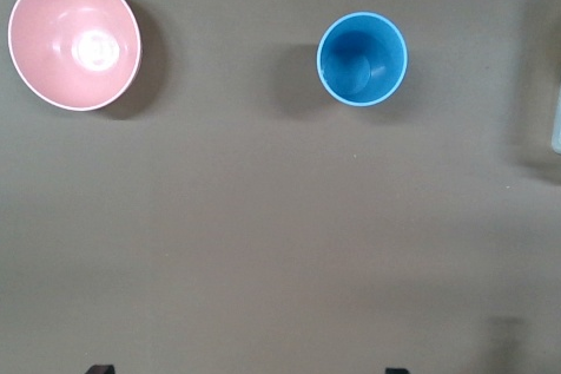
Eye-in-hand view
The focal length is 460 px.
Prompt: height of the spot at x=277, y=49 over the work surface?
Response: ~0.0 centimeters

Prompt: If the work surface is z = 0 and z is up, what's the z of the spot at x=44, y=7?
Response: ~3.7 centimeters

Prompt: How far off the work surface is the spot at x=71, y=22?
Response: ~1.7 centimeters

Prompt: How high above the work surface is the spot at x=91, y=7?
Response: ~2.0 centimeters

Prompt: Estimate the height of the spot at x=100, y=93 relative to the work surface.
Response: ~2.2 centimeters

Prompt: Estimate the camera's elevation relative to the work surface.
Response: ~53.9 centimeters

